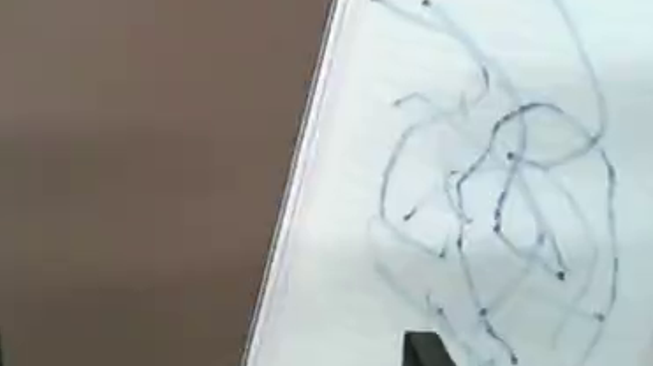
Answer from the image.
For alignment with the notebook at (521, 197), is a rightward move of the end effector required?
Answer:
Yes.
How far should the end effector advance along its axis to be level with the notebook at (521, 197), in cm?
Answer:
10.2cm.
As viewed from the wrist camera, by how much is the notebook at (521, 197) above or below the gripper's line, in cm?
Answer:
Up by 0.8cm.
